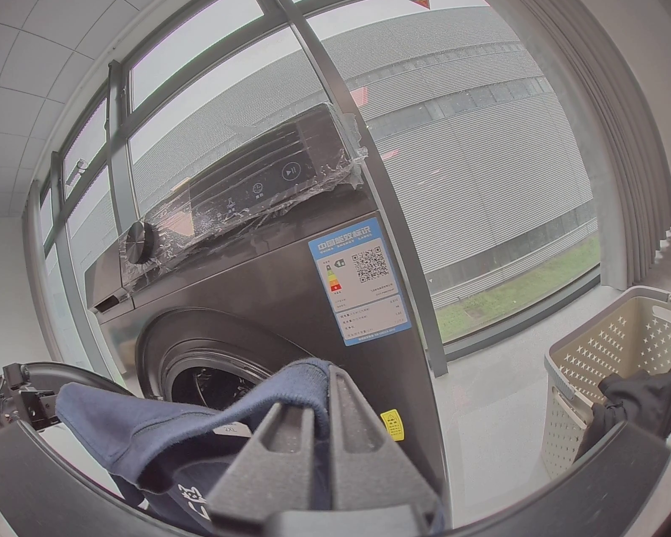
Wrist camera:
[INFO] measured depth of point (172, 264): 22.6 cm.
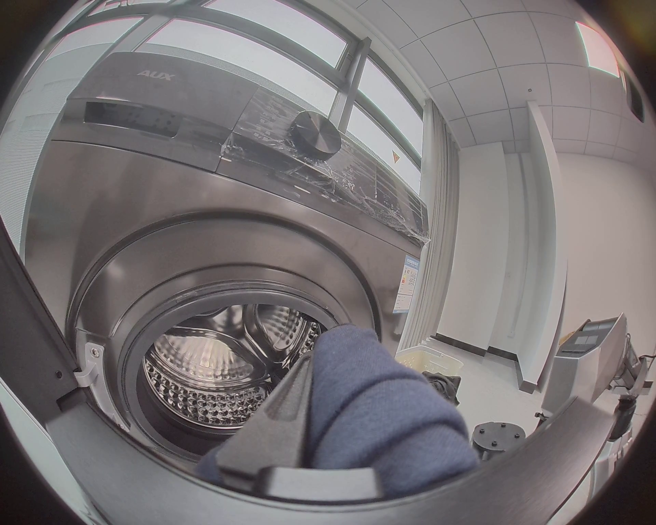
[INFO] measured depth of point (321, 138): 16.8 cm.
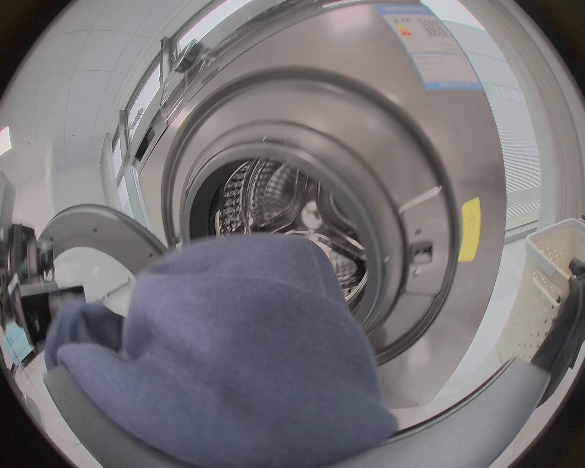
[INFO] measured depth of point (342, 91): 10.2 cm.
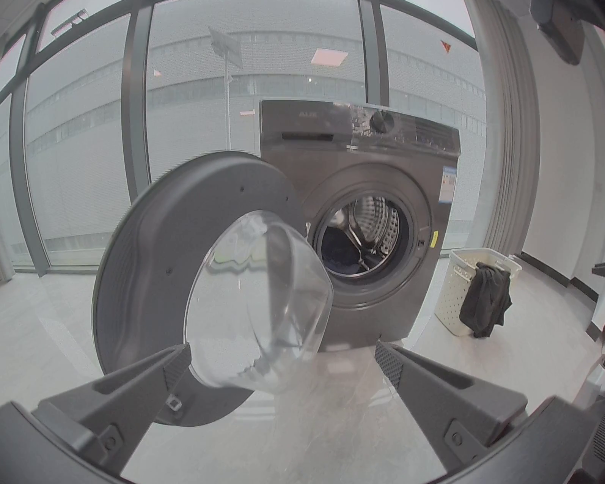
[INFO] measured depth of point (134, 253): 12.6 cm.
